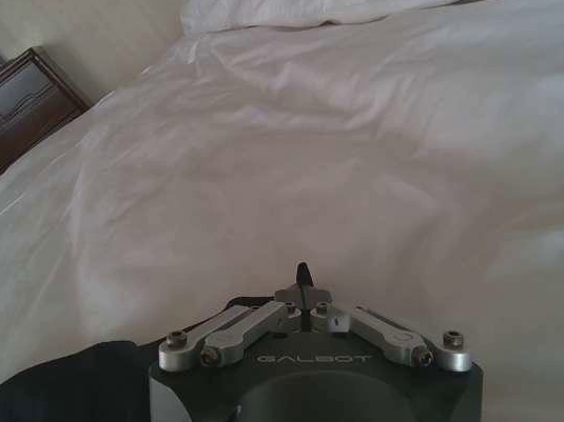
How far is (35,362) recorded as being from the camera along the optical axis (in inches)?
13.07

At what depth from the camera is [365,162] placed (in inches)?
11.56

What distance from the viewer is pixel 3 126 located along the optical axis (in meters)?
2.391

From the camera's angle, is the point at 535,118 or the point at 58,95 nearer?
the point at 535,118

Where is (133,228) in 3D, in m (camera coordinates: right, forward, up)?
(-0.145, 0.401, -0.017)

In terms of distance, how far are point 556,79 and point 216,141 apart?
318mm

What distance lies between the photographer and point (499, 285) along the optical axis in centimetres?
17.1

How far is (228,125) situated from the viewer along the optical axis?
1.545 ft

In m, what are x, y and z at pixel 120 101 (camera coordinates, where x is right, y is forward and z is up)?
(-0.398, 1.010, 0.271)

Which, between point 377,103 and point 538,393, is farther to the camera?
point 377,103

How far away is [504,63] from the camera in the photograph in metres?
0.262

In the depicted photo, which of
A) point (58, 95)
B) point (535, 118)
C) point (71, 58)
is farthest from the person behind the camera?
point (71, 58)

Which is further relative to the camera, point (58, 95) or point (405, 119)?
point (58, 95)

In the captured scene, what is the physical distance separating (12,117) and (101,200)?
241.1 cm

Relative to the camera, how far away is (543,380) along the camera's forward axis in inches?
5.41

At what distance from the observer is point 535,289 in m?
0.160

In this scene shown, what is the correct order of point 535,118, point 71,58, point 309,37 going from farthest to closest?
point 71,58 > point 309,37 > point 535,118

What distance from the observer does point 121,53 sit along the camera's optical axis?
2.922 m

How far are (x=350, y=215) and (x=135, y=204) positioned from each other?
0.264 m

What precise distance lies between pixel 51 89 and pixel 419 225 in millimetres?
2736

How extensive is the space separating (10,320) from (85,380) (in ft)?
0.609

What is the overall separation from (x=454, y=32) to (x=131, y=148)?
419 mm

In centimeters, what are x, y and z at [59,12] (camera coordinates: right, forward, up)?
(-148.0, 269.0, 132.8)
